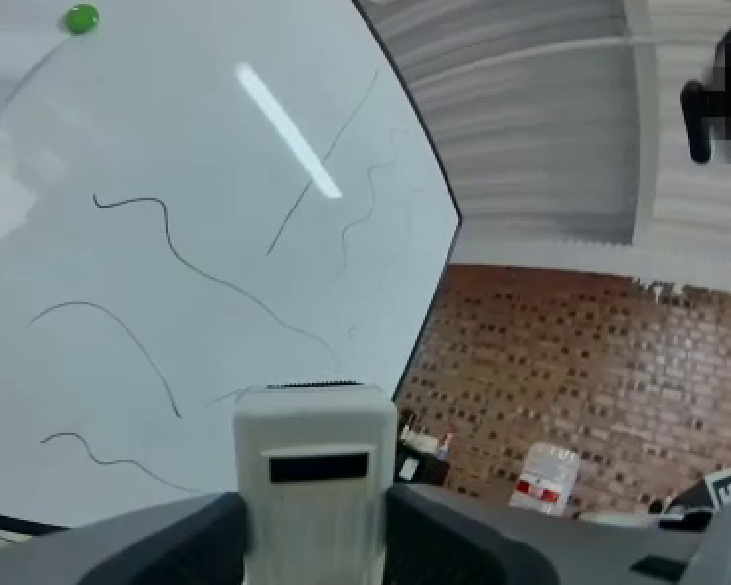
- camera proximity the spot at (101,447) vs the eraser at pixel (317,479): The eraser at pixel (317,479)
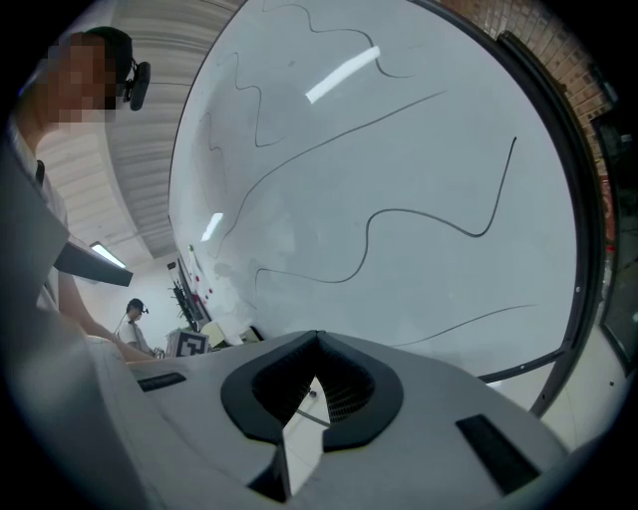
- camera proximity the spot at (344,311) vs the marked whiteboard at pixel (399,179): The marked whiteboard at pixel (399,179)
